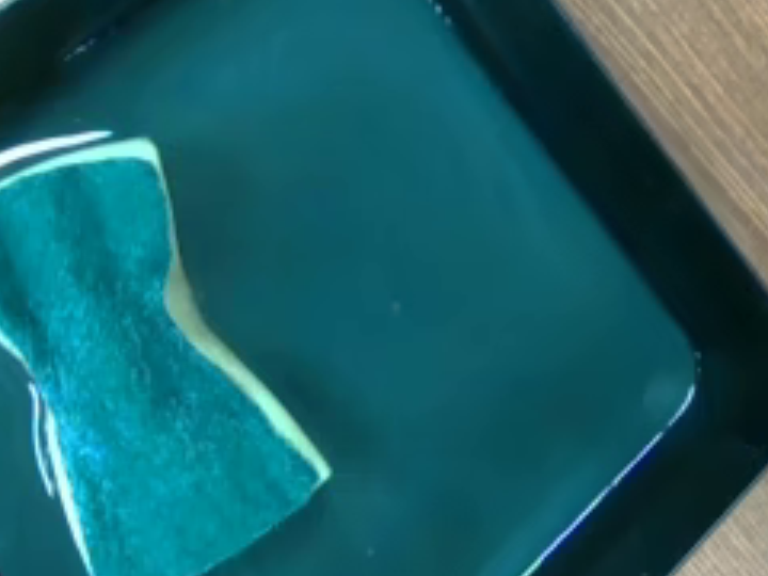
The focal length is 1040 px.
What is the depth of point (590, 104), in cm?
25.1
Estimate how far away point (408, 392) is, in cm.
26.3
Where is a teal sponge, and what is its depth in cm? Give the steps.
Pixel: (129, 363)
Edges: (15, 180), (230, 558)
Apparent span = sqrt((230 - 15)^2 + (558 - 180)^2) = 435 px
Physical span ≈ 9.3 cm
Distance = focal length * physical span / apparent span = 1040 * 9.3 / 435 = 22.2 cm
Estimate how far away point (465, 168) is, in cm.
27.0
